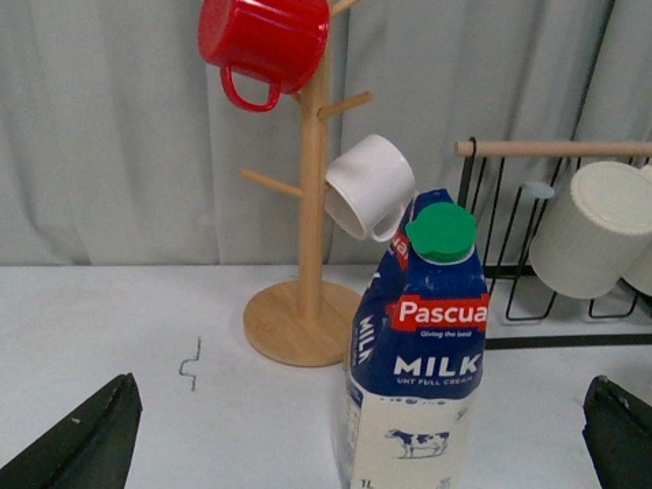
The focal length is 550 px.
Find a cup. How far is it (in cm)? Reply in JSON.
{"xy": [265, 25], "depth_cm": 34.4}
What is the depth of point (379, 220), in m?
0.478
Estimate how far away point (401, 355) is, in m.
0.283
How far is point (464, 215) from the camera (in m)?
0.275
